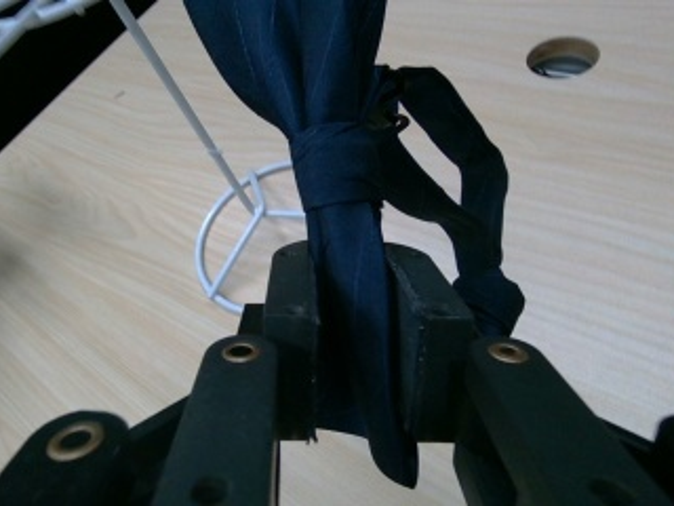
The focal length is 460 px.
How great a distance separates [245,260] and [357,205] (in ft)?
0.854

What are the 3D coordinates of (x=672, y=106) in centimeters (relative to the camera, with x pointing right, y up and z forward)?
(21.8, 9.6, 31.2)

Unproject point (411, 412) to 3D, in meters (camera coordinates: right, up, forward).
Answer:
(0.013, -0.027, 0.080)

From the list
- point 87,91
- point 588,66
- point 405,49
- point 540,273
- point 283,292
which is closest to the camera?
point 283,292

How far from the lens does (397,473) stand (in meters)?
0.088

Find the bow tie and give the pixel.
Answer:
(340, 159)

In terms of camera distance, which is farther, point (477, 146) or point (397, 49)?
point (397, 49)

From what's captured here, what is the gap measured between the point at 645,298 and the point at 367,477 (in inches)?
6.89

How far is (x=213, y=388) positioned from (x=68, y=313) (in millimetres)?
361

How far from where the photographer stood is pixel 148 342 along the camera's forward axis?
320mm

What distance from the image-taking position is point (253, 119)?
0.421 meters

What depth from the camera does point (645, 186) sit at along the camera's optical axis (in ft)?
0.940

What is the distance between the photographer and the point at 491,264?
0.441ft

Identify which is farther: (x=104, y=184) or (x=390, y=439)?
(x=104, y=184)

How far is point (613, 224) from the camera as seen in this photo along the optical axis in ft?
0.915

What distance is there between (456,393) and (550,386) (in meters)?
0.017

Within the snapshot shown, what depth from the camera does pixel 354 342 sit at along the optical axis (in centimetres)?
8.6

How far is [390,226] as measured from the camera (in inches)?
12.58
